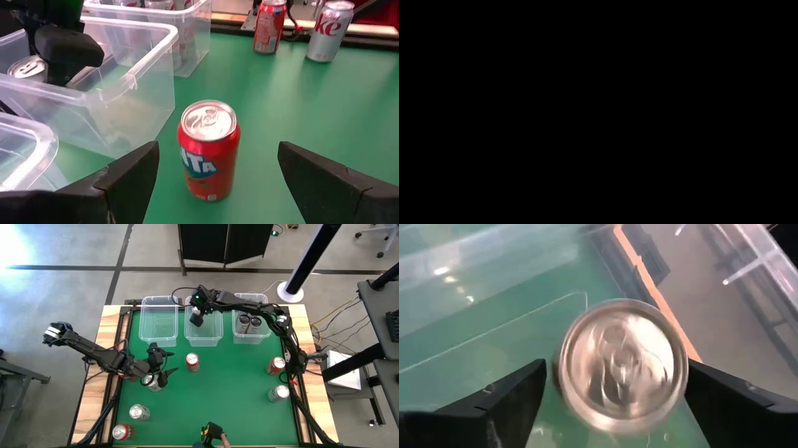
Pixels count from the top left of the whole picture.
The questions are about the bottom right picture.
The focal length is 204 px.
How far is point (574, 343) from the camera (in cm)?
10.1
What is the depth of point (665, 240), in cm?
26.8
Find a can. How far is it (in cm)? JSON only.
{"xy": [621, 367], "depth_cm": 9.9}
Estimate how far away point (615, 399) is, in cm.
9.8
